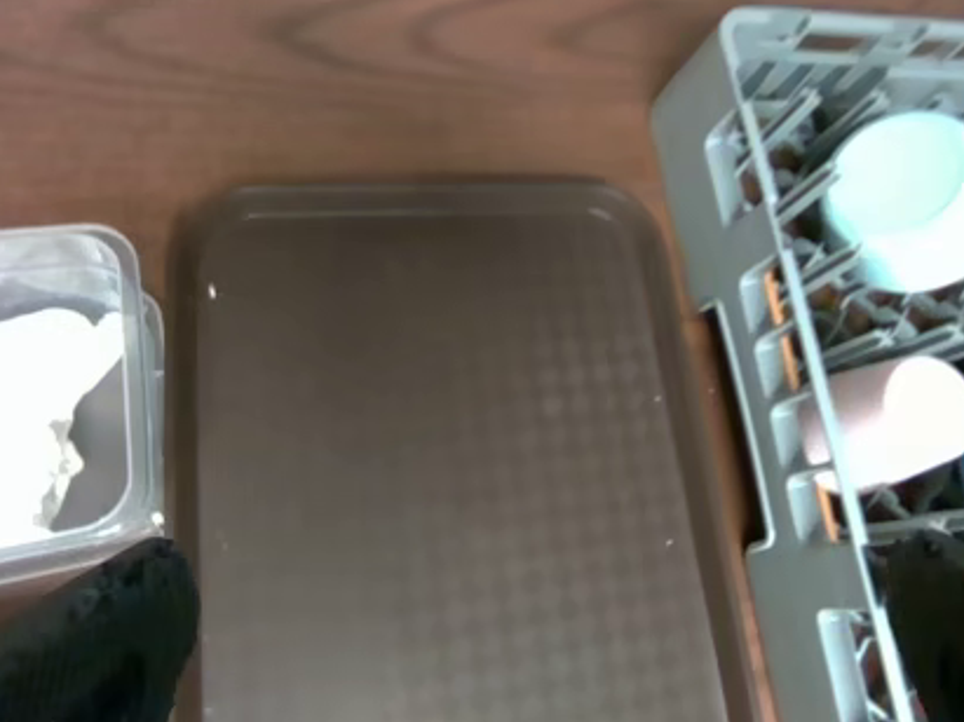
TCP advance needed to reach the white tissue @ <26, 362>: 24.0cm.
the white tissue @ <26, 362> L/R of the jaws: Left.
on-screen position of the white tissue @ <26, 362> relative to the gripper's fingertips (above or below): Above.
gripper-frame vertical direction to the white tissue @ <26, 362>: Down.
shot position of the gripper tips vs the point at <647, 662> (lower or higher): Higher.
